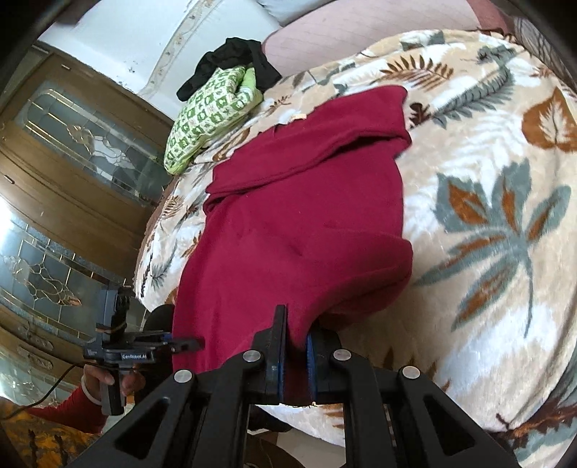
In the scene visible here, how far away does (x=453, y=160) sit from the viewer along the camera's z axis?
16.3cm

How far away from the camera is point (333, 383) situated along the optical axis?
67 millimetres

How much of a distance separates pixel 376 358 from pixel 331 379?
10.1 centimetres

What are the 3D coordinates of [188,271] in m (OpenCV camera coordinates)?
(-0.162, 0.024, 0.328)

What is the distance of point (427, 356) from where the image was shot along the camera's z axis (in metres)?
0.125

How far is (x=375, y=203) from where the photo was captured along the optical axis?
20.3 centimetres

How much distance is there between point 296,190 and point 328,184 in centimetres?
4.8

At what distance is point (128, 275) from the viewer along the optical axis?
106.8 centimetres

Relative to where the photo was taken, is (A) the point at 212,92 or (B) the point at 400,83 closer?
(B) the point at 400,83

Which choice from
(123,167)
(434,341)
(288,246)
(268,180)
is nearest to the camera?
(434,341)

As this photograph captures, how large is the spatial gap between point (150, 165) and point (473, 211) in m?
1.468

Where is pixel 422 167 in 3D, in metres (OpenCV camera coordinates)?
(0.134, -0.090, 0.185)

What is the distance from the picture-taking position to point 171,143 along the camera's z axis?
2.245 feet

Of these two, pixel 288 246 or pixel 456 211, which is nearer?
pixel 456 211

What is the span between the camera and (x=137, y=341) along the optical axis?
24.9 cm

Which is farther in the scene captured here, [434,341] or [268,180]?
[268,180]

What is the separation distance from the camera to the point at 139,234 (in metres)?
1.117

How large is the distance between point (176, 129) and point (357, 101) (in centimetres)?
68.8

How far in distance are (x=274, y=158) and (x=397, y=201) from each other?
0.739 ft

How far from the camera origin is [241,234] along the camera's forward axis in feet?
0.996

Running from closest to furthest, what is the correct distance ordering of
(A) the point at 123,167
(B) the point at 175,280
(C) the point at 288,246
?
(C) the point at 288,246, (B) the point at 175,280, (A) the point at 123,167

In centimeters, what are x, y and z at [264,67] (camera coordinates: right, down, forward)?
(-7.9, -57.8, 50.0)

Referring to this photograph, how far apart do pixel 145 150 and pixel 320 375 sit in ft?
4.815
